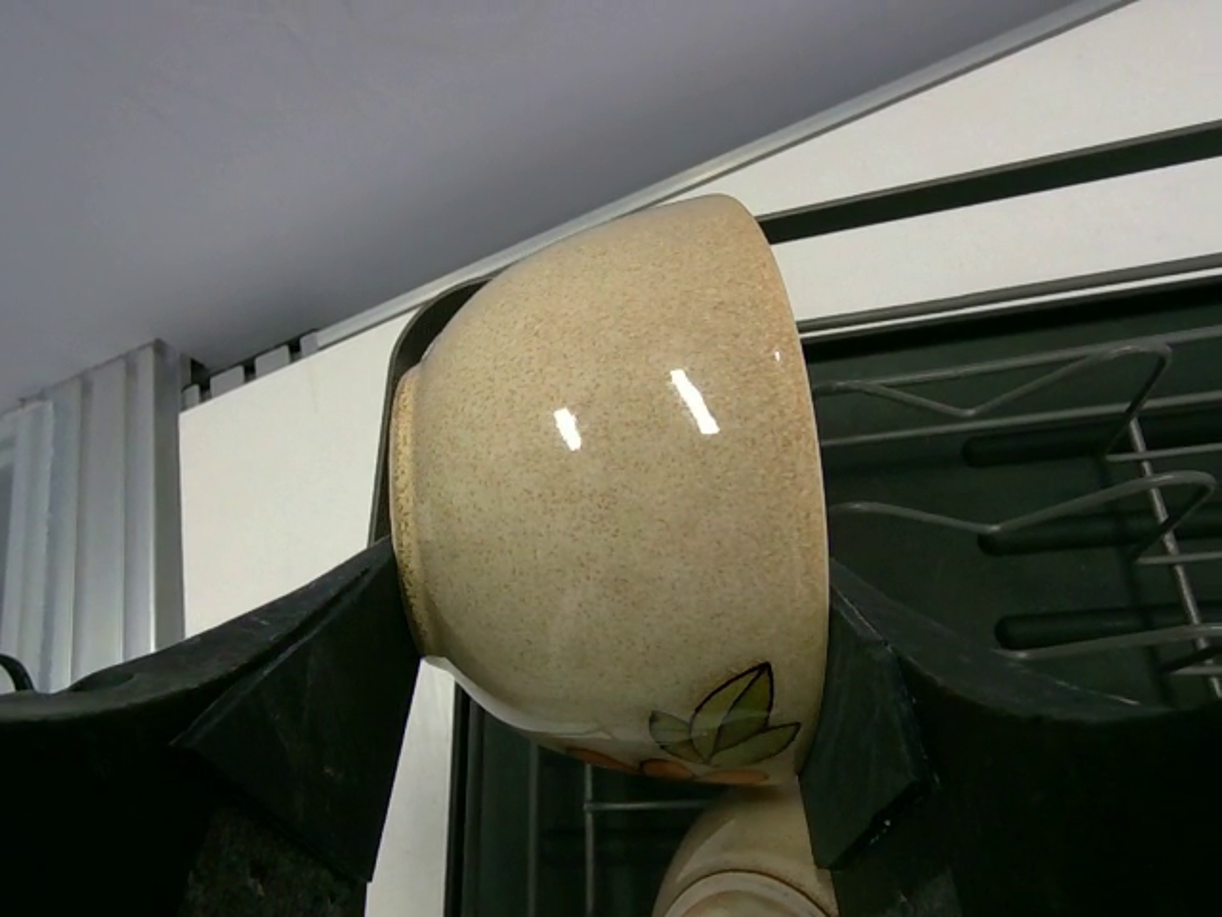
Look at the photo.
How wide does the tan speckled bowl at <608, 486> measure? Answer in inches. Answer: 2.6 in
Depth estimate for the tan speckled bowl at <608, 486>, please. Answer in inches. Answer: 4.0 in
